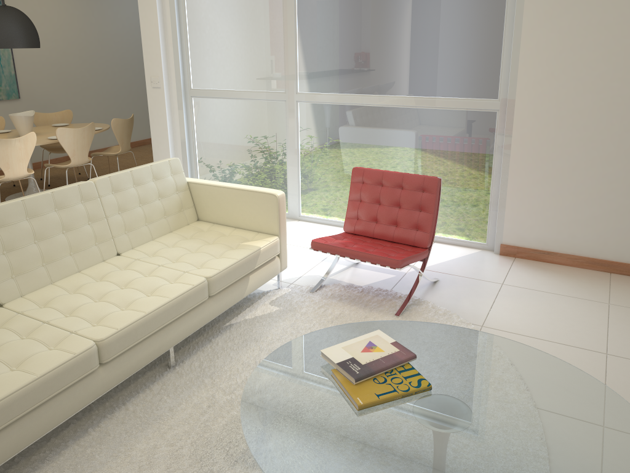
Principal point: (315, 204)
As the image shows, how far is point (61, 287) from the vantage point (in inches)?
119

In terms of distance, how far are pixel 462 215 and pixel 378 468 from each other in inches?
127

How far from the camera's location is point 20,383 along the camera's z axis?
218 centimetres

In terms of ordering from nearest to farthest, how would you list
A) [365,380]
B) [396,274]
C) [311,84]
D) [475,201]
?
[365,380] < [396,274] < [475,201] < [311,84]

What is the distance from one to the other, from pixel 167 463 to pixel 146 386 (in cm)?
62

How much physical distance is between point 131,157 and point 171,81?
333 centimetres

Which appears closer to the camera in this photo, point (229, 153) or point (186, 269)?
point (186, 269)

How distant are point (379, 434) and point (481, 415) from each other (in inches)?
15.7

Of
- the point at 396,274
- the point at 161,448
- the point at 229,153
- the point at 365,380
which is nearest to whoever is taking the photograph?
the point at 365,380

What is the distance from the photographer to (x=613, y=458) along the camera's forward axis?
1796 millimetres

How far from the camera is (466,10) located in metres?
4.27

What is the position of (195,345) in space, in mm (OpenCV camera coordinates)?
(-711, 840, 3251)

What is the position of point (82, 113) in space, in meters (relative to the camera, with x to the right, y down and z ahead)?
(-3.65, -1.42, 8.55)

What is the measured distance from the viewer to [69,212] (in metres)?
3.21

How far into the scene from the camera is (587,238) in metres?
4.22

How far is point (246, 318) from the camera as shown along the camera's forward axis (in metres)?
3.55

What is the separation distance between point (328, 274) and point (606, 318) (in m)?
1.87

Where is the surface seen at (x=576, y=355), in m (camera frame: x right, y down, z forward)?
(1.50, 0.86, 3.11)

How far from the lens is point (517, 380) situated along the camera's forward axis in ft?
7.27

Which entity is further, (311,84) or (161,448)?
(311,84)

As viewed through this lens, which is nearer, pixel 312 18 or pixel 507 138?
pixel 507 138

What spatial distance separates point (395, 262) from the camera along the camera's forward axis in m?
3.47

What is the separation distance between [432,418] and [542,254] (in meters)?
2.81
